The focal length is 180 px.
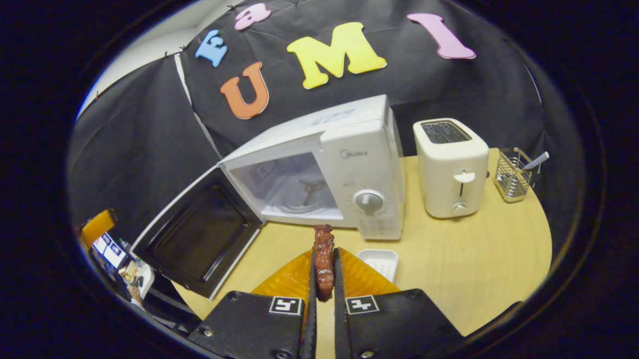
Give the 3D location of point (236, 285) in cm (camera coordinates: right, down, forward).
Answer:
(-21.5, 30.8, 32.4)

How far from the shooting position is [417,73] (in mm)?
439

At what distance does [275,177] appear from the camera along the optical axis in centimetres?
56.0

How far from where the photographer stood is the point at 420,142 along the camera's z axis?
29.0cm

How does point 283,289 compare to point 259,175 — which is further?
point 259,175

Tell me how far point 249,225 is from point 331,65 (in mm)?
734

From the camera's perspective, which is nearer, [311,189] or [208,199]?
[208,199]

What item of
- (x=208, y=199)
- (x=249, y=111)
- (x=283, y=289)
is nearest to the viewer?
(x=283, y=289)

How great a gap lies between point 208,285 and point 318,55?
97.1cm

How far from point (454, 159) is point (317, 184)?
37.3 cm

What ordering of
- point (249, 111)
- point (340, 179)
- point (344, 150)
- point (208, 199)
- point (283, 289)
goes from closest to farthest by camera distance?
point (283, 289)
point (344, 150)
point (340, 179)
point (208, 199)
point (249, 111)

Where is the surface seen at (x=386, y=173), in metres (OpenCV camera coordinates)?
(0.087, -0.010, 0.214)

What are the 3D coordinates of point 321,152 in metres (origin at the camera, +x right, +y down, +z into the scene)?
(0.003, -0.045, 0.250)

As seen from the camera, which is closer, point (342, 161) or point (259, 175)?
point (342, 161)

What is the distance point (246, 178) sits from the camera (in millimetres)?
447

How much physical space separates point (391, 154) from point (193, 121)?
117.7 cm

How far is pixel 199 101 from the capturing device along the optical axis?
0.87 meters

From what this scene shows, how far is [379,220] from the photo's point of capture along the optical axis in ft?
0.91

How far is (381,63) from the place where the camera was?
1.582ft

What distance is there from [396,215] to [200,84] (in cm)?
134.7

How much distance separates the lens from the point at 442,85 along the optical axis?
41.9cm

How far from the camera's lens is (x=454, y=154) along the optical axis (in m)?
0.22

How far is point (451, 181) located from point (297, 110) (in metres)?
0.69
